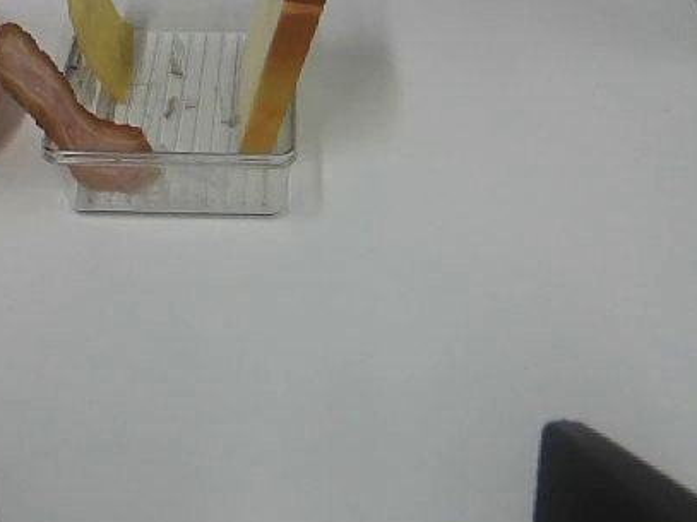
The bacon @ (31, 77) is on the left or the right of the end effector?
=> left
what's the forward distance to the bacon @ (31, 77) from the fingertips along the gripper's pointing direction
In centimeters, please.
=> 34.2 cm
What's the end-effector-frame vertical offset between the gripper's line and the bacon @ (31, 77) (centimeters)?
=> up: 0.8 cm
